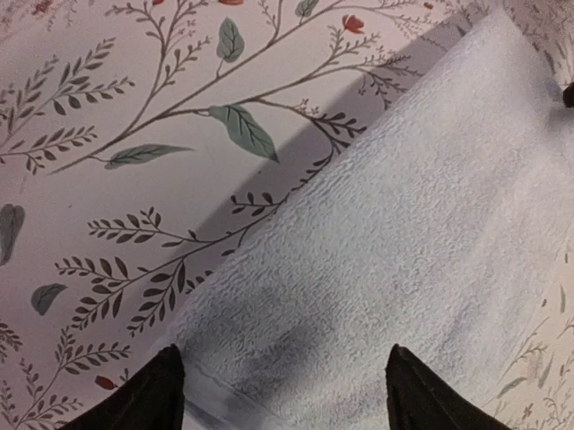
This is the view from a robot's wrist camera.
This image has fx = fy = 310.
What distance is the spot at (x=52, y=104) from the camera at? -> 4.7 in
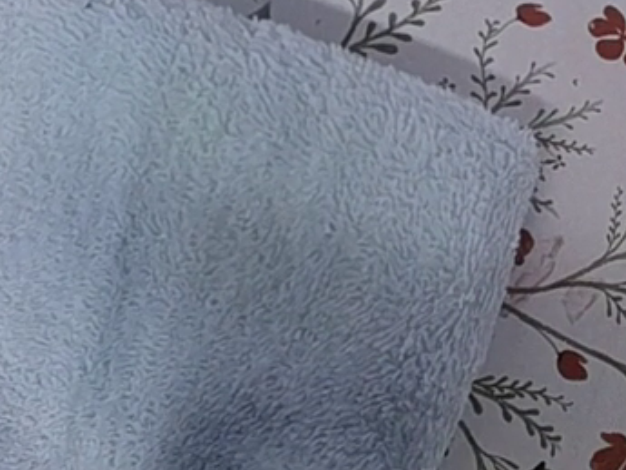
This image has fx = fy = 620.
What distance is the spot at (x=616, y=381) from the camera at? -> 4.9 in
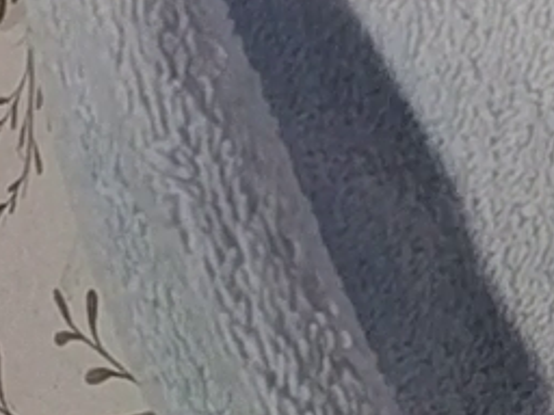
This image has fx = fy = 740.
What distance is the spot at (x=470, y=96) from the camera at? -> 4.1 in
